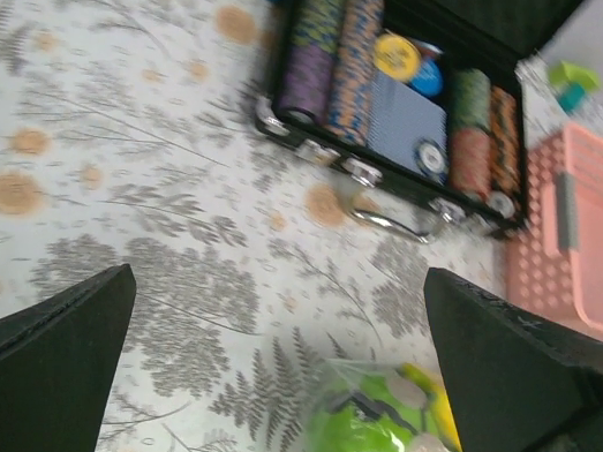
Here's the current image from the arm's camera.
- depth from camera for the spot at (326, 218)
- 42.9 centimetres
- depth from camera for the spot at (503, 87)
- 55.7 centimetres
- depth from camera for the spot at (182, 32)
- 41.3 centimetres
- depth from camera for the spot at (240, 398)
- 34.9 centimetres
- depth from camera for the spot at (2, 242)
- 30.4 centimetres
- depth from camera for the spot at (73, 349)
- 10.4 centimetres
